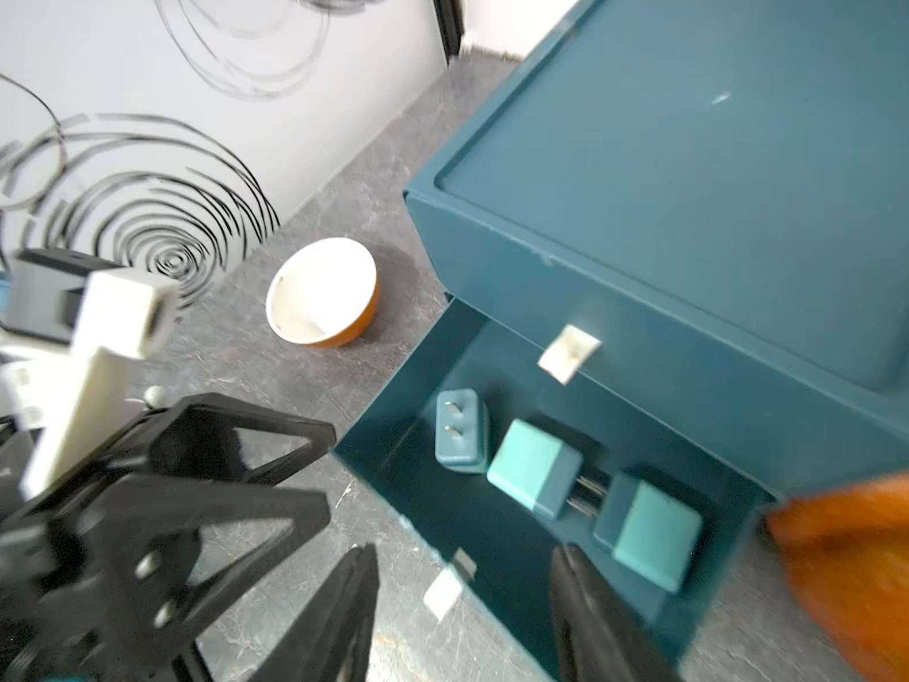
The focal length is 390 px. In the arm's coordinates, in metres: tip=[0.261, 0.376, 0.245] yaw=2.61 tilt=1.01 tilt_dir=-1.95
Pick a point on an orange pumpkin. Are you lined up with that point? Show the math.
Orange pumpkin: at (905, 550)
Spot straight below the gripper: (526, 577)
Error right in the image ≈ 0.167 m
Error up in the image ≈ 0.009 m
Image right, in the arm's axes = (cos(yaw), sin(yaw)) = (cos(2.61), sin(2.61)) = (-0.862, 0.507)
Image up, in the arm's axes = (-sin(yaw), cos(yaw)) = (-0.507, -0.862)
Move = error right * image right + error up * image up = 0.167 * (-0.862, 0.507) + 0.009 * (-0.507, -0.862) = (-0.149, 0.077) m
Target = tip + move = (0.261, 0.376) + (-0.149, 0.077) = (0.112, 0.453) m
Distance to move = sqrt((-0.149)^2 + 0.077^2) = 0.168 m
Lined up (within 0.02 m)? 0.168 >= 0.02, so no
